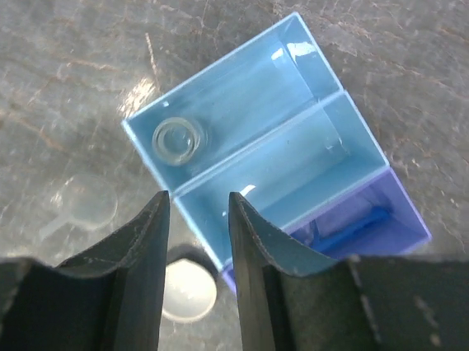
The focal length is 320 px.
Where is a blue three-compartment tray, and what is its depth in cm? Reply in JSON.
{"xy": [264, 126], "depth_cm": 33.1}
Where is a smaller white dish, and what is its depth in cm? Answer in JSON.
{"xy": [189, 297], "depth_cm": 34.0}
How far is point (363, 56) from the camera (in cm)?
32.4
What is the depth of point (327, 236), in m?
0.332
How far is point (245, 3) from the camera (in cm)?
32.2
